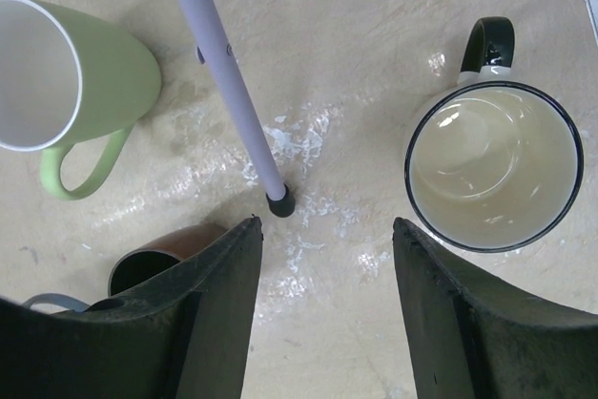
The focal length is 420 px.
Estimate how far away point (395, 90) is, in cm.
29.4
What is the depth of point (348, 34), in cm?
29.0
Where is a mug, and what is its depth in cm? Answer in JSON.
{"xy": [53, 78], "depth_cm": 28.4}
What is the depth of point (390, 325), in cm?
33.2
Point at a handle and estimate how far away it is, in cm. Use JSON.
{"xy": [489, 48], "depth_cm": 21.3}
